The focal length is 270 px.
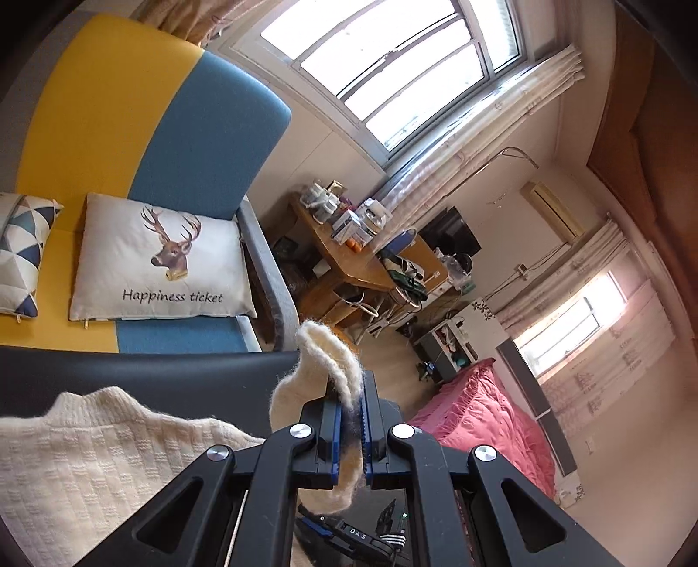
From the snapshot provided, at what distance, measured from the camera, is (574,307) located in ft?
6.79

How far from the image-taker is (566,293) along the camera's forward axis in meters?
2.08

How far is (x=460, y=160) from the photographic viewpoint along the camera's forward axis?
120.4 cm

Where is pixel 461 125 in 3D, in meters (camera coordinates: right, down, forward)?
(0.610, -0.973, 1.111)

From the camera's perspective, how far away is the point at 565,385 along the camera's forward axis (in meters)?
2.01

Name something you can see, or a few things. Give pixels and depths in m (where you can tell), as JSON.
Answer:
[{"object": "sleeve cuff", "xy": [325, 362]}, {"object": "deer cushion", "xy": [162, 262], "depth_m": 0.509}]

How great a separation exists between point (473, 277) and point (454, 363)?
96.4 centimetres

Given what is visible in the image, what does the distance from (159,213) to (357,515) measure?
31.86 inches

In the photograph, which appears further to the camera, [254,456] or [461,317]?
[461,317]

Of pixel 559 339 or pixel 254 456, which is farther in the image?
pixel 559 339

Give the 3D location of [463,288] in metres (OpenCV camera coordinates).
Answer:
(1.212, -0.177, 2.624)

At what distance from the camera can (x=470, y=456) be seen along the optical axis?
62 millimetres

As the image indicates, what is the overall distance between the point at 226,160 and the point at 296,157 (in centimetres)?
48.8

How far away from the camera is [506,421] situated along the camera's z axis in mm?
1493

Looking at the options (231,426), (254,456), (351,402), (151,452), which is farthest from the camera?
(231,426)

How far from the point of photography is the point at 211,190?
0.67 metres

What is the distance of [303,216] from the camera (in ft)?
3.65

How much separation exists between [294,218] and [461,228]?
160.8 centimetres
